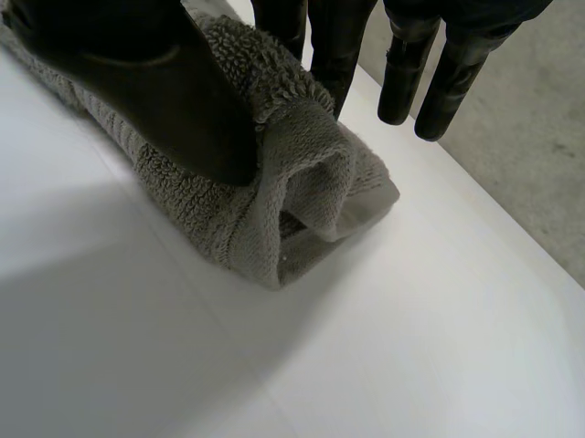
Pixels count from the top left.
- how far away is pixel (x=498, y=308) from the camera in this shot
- 38.0 centimeters
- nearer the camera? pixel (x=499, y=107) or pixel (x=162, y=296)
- pixel (x=162, y=296)
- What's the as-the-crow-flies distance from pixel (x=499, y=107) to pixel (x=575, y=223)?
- 19.5 centimeters
